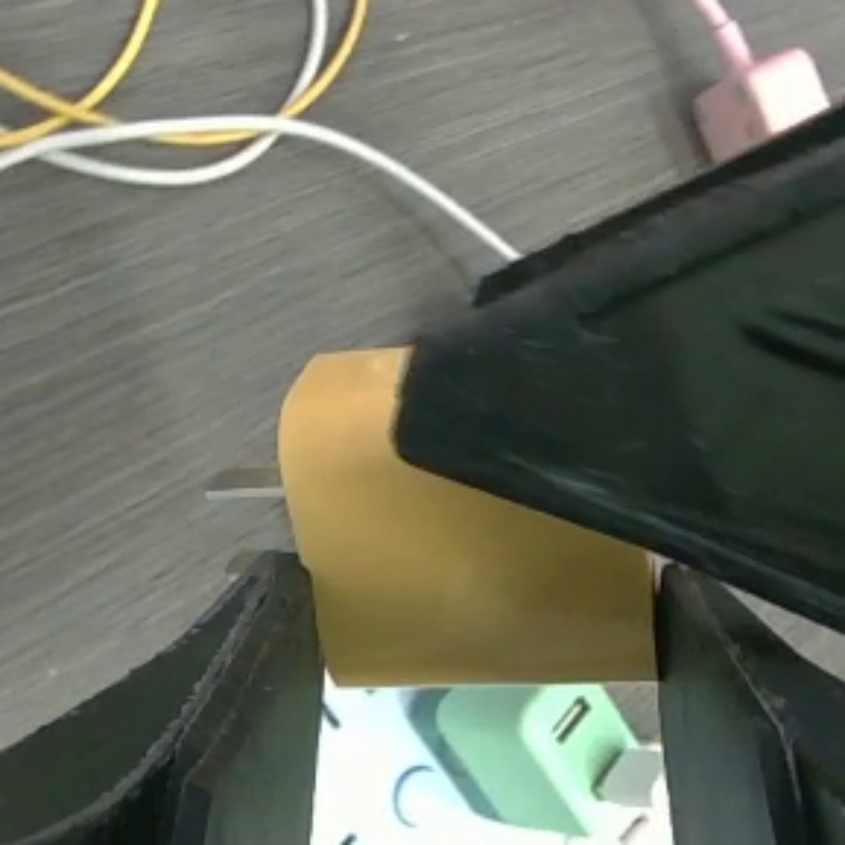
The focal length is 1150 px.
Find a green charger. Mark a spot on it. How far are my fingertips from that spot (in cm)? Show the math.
Where the fingertips would meet: at (491, 588), depth ≈ 14.9 cm
Green charger: at (530, 749), depth ≈ 25.7 cm
Ahead = object depth - fingertip depth = 25.7 - 14.9 = 10.8 cm
Right of the fingertips ≈ 0.6 cm
Down from the fingertips ≈ 4.9 cm
Distance = √(ahead² + right² + down²) = √(10.8² + 0.6² + 4.9²) = 11.9 cm
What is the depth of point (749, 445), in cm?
10.6
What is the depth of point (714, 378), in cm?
10.5
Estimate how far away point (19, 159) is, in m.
0.274
